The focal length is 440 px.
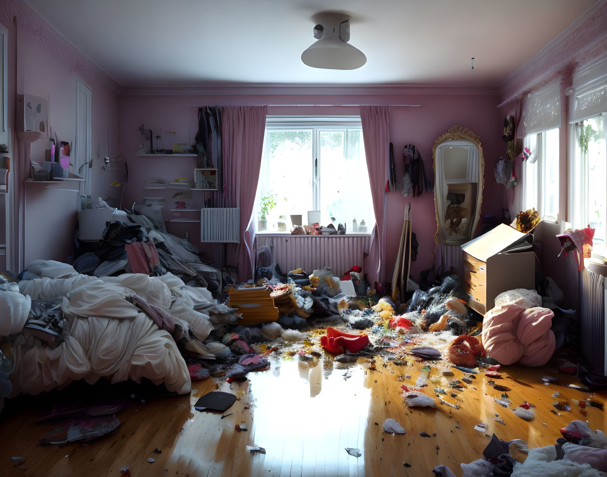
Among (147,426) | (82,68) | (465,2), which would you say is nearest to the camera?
(147,426)

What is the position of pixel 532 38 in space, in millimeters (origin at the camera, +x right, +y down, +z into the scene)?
(2058, -1800, 3947)

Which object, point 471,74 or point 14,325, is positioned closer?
point 14,325

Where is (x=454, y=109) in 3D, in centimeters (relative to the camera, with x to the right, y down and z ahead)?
(193, -165, 561)

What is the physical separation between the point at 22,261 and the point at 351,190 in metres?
3.81

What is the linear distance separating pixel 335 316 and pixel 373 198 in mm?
1777

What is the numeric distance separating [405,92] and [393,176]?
108 cm

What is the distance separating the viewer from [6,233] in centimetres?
323

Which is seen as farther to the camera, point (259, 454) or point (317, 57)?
point (317, 57)

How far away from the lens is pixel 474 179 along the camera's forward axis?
5434mm

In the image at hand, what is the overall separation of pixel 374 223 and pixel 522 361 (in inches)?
105

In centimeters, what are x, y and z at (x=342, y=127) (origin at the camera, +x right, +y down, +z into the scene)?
(52, -146, 576)

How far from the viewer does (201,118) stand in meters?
5.56

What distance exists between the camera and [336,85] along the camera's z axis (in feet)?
18.0

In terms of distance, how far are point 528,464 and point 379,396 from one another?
1.02 m

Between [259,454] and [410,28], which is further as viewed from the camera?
[410,28]

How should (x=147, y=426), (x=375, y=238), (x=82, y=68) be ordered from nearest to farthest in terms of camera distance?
(x=147, y=426)
(x=82, y=68)
(x=375, y=238)

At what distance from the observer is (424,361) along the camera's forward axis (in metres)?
3.49

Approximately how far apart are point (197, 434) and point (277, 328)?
171 centimetres

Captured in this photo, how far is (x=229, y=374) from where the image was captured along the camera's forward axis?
3107 mm

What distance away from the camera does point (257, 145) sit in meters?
5.57

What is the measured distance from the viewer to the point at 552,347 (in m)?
3.29

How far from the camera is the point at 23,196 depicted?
3.47m
